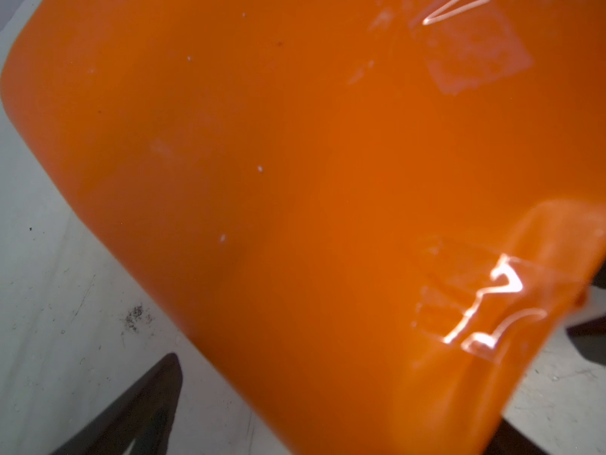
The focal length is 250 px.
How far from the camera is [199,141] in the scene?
0.249ft

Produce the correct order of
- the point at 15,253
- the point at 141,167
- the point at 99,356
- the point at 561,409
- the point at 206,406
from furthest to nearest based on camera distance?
the point at 15,253 → the point at 99,356 → the point at 206,406 → the point at 561,409 → the point at 141,167

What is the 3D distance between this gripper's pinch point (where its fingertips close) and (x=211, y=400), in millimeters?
86

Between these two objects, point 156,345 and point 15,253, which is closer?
point 156,345

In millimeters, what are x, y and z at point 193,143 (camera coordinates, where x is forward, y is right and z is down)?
(76, -33, -24)

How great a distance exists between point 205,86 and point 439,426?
0.11 meters

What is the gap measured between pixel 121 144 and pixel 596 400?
0.685 ft

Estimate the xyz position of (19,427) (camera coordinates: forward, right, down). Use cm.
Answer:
(17.7, -19.8, 13.0)

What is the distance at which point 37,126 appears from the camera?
0.10 m

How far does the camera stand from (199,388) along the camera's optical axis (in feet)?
0.49

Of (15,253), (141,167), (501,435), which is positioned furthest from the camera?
(15,253)

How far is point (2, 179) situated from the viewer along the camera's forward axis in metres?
0.22

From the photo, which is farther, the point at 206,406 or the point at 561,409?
the point at 206,406

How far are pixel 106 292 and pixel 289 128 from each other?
0.18 m

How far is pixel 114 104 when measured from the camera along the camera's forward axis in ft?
0.29

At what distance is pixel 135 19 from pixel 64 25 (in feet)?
0.13

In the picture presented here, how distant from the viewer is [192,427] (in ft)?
0.49

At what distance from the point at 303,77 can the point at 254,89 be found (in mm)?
15

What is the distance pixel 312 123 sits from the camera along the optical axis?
6.5 centimetres

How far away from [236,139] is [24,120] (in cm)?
10.1

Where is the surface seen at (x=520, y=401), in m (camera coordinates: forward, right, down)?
(0.115, 0.097, 0.072)

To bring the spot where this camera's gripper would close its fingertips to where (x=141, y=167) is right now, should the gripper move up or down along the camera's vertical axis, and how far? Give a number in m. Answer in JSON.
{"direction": "up", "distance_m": 0.068}

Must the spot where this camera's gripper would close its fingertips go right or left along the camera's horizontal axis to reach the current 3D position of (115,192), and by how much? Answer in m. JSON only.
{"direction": "left", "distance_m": 0.061}

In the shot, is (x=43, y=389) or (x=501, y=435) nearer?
(x=501, y=435)

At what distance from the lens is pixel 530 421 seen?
11.4cm

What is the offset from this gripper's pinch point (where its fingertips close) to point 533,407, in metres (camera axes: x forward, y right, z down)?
(0.019, 0.103, 0.024)

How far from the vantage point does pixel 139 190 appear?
0.266ft
